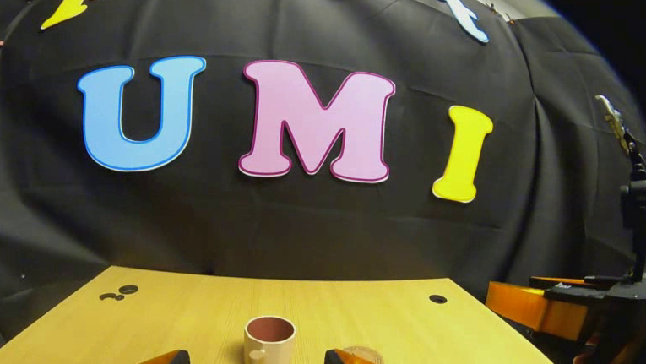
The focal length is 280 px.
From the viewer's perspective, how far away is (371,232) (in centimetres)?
65.6

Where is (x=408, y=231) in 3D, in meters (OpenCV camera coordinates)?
(0.226, 0.135, 0.674)

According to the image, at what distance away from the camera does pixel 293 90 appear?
0.558 m

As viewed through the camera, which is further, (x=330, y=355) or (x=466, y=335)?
(x=466, y=335)

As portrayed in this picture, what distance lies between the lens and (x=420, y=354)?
1.294 feet

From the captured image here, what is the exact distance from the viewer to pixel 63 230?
461 millimetres

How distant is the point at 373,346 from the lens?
0.414 meters

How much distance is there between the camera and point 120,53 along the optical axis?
17.88 inches

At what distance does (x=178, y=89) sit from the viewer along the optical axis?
50.4cm

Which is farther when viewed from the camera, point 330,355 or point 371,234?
point 371,234

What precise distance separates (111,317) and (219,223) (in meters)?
0.345

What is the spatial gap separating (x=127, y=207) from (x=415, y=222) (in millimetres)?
722

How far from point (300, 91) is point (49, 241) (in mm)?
786

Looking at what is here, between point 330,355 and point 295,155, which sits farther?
point 295,155

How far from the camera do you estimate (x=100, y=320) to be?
1.055ft

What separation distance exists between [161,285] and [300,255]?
35.9 cm

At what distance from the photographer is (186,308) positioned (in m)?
0.446

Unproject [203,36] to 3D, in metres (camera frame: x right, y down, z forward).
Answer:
(-0.237, -0.402, 0.503)

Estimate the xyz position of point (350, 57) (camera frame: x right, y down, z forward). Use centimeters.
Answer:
(8.0, -33.6, 57.7)

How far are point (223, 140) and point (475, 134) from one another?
638 millimetres

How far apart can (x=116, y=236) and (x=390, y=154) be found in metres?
0.714
